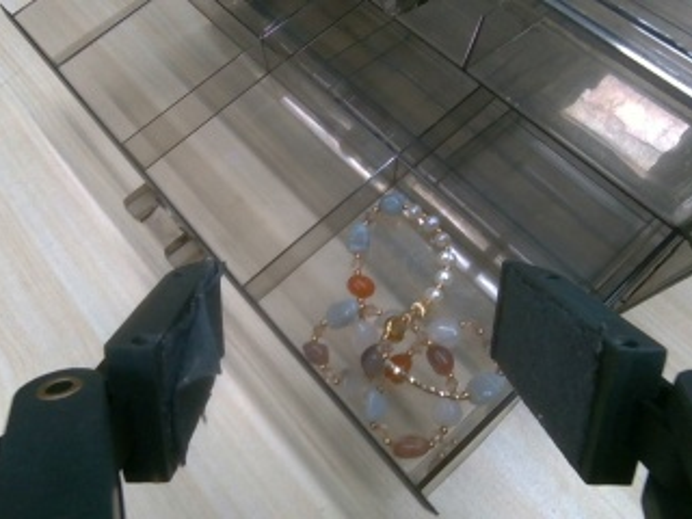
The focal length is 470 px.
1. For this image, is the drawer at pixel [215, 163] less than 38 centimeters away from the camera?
yes
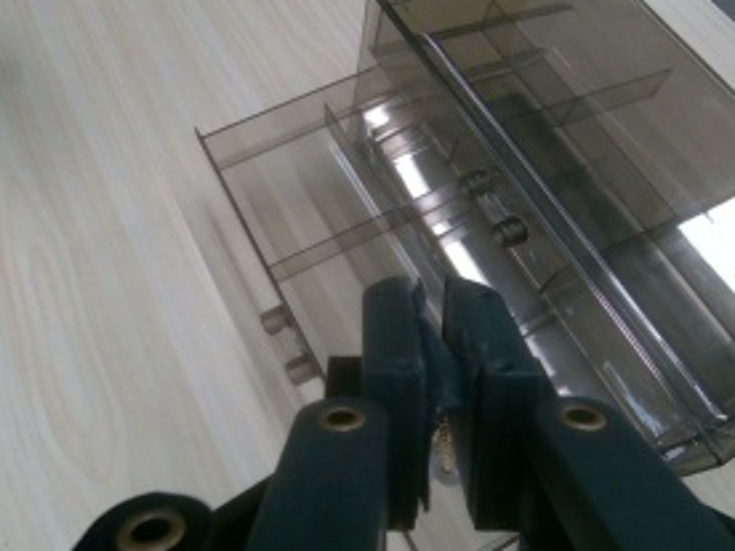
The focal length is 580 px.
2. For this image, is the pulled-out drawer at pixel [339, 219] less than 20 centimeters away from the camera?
no
